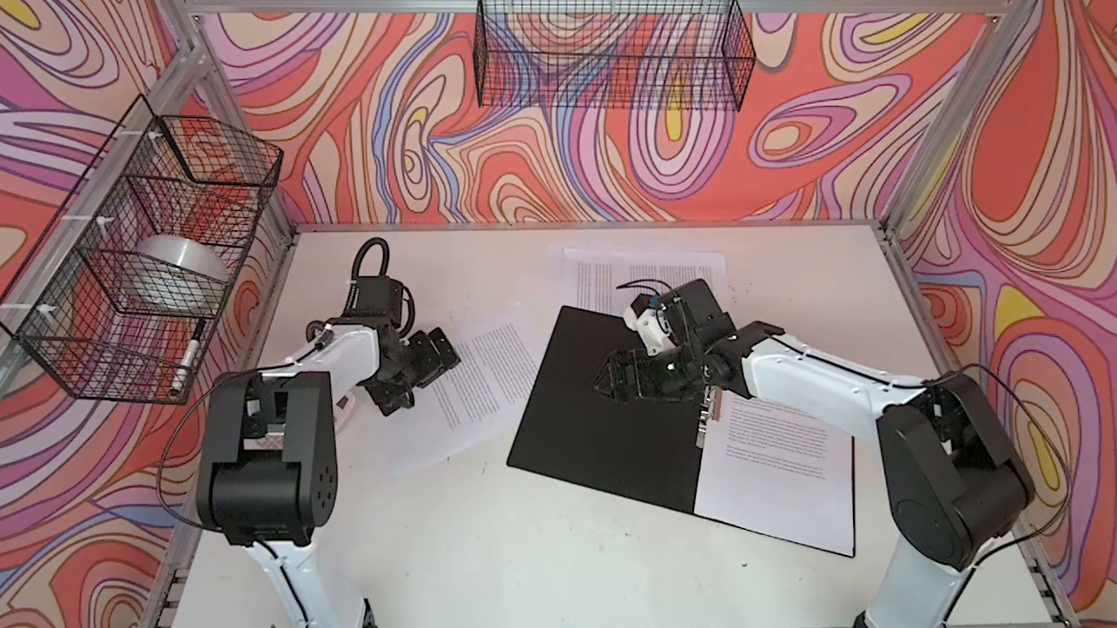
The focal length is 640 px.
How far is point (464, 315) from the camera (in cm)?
110.1
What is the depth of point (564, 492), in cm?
90.0
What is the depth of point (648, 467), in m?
0.92
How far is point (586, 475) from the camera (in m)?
0.91
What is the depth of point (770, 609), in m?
0.83
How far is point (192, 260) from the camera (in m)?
0.74
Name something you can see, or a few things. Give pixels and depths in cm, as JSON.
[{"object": "silver tape roll", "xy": [185, 273], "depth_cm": 70.8}]
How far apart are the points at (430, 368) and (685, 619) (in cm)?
46.7
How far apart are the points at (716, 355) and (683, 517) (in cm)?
29.4
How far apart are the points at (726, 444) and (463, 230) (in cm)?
65.4
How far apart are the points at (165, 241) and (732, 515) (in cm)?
80.4
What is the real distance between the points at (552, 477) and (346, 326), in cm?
37.9
